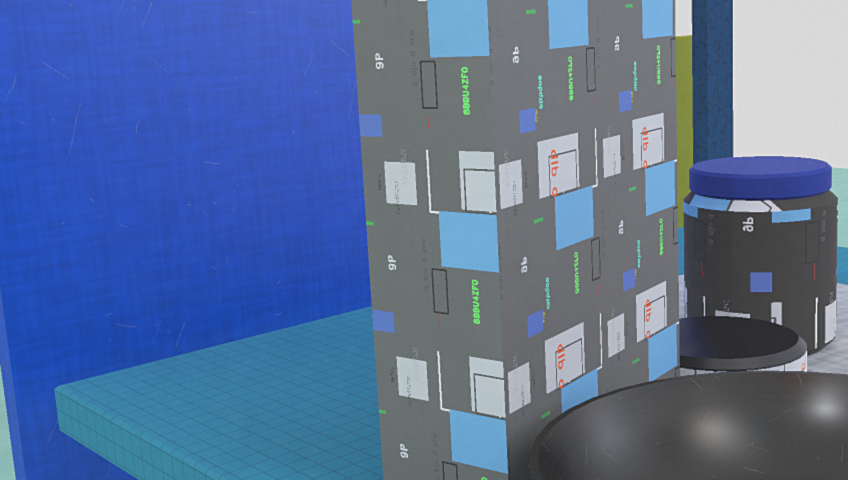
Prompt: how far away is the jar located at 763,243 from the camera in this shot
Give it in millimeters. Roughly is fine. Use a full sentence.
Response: Judging by eye, the jar located at 763,243 is 623 mm from the camera.

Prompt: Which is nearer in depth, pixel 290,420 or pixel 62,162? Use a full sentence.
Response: Looking at pixel 290,420 and pixel 62,162, the camera sits closer to pixel 290,420.

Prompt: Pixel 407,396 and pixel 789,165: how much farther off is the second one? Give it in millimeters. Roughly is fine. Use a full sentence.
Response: Along the depth axis, pixel 789,165 lies beyond pixel 407,396 by 199 mm.

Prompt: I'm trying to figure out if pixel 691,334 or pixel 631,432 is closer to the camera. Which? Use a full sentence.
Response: Between pixel 631,432 and pixel 691,334, the nearer to the camera turns out to be pixel 631,432.

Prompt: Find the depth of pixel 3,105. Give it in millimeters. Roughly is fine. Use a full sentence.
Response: Measured from the camera, pixel 3,105 is 674 mm away.

